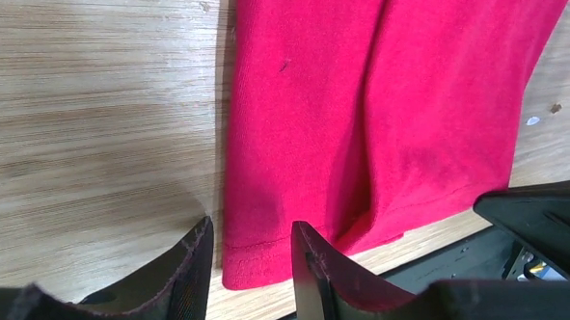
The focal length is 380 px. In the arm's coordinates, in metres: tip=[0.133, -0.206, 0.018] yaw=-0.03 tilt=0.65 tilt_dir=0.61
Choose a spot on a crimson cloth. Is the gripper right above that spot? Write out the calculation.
Crimson cloth: at (387, 61)
Where the gripper would land: (248, 222)
Offset right in the image ≈ 0.066 m
Offset up in the image ≈ 0.057 m
Image right, in the arm's axes = (cos(yaw), sin(yaw)) = (cos(-0.03), sin(-0.03)) = (1.000, -0.030)
Image up, in the arm's axes = (-sin(yaw), cos(yaw)) = (0.030, 1.000)
Move = offset right · image right + offset up · image up = 0.066 · (1.000, -0.030) + 0.057 · (0.030, 1.000) = (0.068, 0.055) m
Goal = tip + move = (0.133, -0.206) + (0.068, 0.055) = (0.201, -0.151) m
Length of the move = √(0.068² + 0.055²) = 0.087 m
Lined up (within 0.02 m)? 0.087 ≥ 0.02, so no
